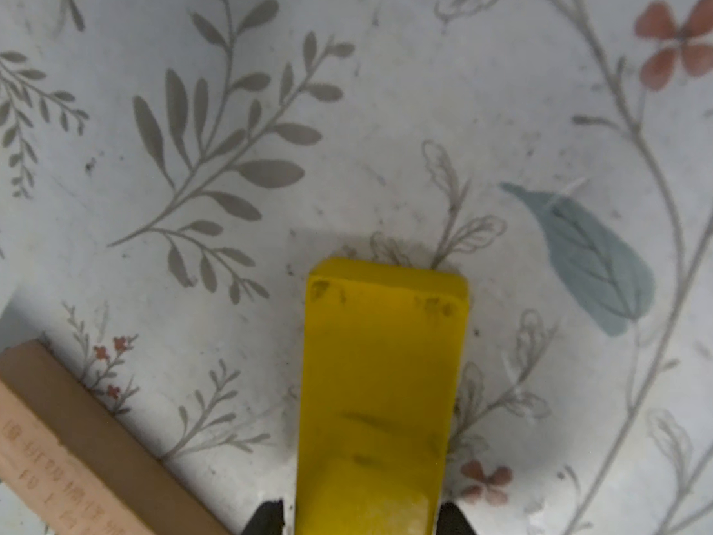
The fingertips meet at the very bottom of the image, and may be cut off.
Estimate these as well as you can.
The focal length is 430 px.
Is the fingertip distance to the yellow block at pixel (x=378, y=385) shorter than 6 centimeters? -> yes
